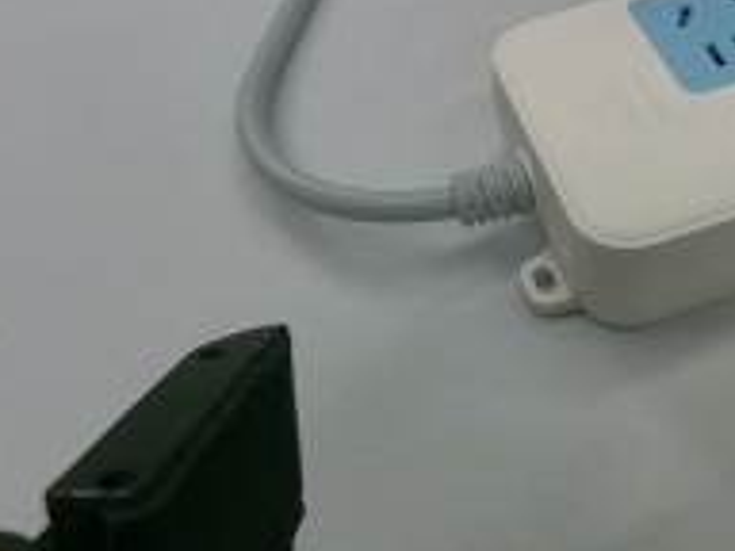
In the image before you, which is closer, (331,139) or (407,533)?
(407,533)

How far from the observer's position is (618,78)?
0.549 ft

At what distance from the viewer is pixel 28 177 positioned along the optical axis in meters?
0.236

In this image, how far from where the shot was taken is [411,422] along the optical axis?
0.537ft

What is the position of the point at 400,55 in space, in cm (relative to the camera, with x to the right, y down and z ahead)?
(1.0, -6.0, 23.4)

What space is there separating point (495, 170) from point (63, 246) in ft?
0.359

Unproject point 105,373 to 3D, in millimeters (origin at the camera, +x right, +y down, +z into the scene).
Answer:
(-55, 21, 190)

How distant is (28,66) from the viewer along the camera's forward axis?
0.269 m

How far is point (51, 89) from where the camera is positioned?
25.9 cm

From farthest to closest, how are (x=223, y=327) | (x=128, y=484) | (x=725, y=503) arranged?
(x=223, y=327) > (x=725, y=503) > (x=128, y=484)

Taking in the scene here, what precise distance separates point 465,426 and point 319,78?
116 mm

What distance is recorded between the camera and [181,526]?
7.3 centimetres

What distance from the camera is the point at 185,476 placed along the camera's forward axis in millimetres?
74

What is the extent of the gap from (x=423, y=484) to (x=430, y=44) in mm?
130

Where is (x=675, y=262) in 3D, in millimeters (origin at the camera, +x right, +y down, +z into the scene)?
(56, -3, 146)

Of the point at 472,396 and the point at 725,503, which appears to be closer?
the point at 725,503

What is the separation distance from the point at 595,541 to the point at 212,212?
0.122 meters

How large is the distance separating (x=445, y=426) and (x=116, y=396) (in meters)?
0.072

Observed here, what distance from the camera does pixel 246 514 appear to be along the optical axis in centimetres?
8.5

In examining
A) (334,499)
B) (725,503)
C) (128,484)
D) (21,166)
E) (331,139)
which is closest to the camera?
(128,484)

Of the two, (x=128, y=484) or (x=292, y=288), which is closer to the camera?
(x=128, y=484)

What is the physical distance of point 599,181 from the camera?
0.152 meters
